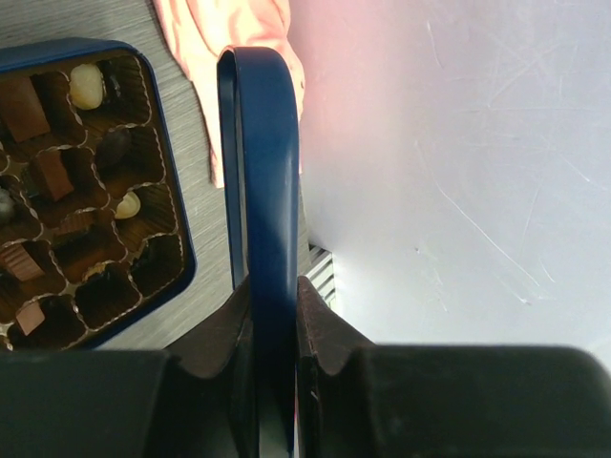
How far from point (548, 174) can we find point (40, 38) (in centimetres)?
37.9

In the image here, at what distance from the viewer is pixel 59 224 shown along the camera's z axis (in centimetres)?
23.6

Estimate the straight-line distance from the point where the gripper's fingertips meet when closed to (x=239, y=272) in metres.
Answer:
0.06

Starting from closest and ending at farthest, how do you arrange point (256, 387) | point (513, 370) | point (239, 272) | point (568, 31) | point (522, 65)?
point (513, 370) → point (256, 387) → point (239, 272) → point (568, 31) → point (522, 65)

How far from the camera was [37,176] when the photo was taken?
0.802 feet

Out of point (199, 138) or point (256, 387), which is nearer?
point (256, 387)

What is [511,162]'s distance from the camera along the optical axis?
35.9 centimetres

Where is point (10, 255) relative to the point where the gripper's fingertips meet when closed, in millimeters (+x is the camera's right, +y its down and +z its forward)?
(-168, -4, 91)

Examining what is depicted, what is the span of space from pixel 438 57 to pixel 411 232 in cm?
19.5

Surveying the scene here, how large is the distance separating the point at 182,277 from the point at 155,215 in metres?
0.05

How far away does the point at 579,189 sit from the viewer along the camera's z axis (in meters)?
0.34

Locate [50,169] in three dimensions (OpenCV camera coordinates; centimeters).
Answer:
(-15.6, -3.7, 24.3)

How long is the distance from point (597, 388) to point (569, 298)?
42.6 cm

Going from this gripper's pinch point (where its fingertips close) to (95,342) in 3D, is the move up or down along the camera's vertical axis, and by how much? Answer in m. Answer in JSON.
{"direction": "down", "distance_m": 0.060}

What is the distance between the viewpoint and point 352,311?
0.66 m

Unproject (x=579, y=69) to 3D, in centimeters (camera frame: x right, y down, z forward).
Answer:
(18.7, -11.0, 29.2)

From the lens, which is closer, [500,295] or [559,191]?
[559,191]

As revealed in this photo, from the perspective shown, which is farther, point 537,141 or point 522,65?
point 537,141

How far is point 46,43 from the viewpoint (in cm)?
23.4

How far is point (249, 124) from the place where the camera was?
8.4cm

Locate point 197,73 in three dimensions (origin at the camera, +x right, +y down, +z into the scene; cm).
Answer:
(-8.7, -12.4, 32.7)

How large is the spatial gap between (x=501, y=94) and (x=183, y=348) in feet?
1.10

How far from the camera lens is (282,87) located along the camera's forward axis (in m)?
0.09

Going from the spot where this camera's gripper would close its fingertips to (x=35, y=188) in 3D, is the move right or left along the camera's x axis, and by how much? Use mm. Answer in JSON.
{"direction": "left", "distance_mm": 159}

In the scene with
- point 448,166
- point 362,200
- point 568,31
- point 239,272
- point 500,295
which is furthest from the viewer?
point 362,200

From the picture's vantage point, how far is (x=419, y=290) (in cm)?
52.5

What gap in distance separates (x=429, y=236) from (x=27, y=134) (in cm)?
38.5
